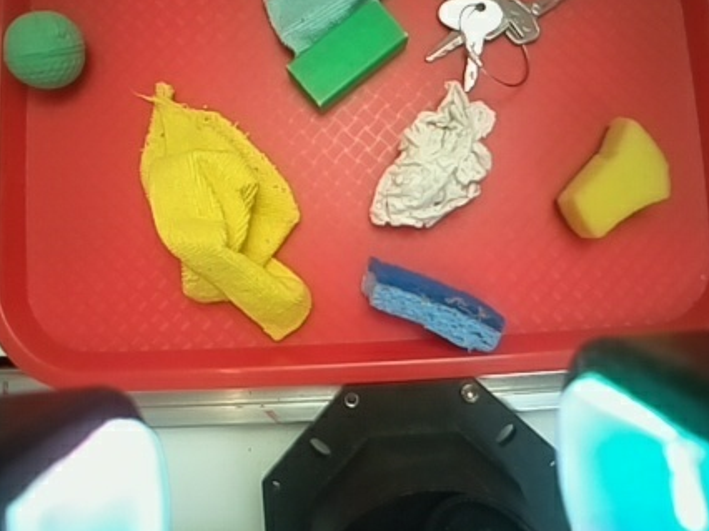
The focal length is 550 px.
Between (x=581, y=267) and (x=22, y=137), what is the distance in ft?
1.052

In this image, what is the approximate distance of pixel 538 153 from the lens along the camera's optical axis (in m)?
0.299

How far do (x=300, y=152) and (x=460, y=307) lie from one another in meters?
0.120

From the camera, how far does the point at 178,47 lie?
0.991ft

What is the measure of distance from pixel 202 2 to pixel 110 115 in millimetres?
83

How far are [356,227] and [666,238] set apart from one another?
17.3 centimetres

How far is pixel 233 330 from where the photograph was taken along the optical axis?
0.299 m

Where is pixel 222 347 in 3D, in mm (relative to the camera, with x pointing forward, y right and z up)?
(299, -71, -44)

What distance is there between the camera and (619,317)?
296mm

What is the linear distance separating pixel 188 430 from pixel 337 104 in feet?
0.652

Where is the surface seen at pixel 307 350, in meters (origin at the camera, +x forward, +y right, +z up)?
(0.293, -0.025, -0.045)

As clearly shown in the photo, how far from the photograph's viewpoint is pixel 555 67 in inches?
11.83

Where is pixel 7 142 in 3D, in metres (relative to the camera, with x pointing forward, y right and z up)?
(0.293, -0.192, 0.067)

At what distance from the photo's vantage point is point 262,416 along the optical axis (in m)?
0.306

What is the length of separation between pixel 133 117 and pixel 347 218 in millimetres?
132

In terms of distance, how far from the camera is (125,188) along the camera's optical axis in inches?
11.87

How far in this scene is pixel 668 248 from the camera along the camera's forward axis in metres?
0.297

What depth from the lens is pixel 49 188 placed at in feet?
0.991
